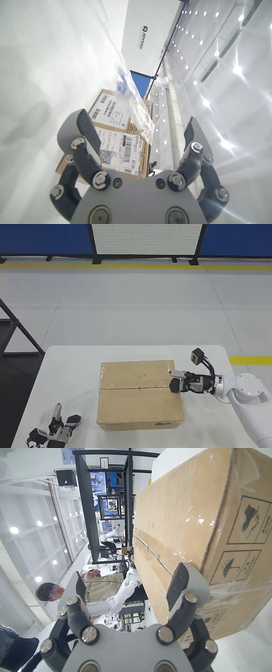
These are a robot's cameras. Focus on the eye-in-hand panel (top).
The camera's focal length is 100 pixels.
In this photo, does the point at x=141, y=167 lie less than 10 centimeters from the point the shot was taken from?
no

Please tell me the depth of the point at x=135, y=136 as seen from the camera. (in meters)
approximately 0.240 meters

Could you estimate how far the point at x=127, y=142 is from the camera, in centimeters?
approximately 22.7 centimeters

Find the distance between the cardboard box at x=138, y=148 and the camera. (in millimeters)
approximately 224 millimeters

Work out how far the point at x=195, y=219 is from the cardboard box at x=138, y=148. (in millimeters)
approximately 186 millimeters

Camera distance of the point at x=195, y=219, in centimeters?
approximately 4.2 centimeters

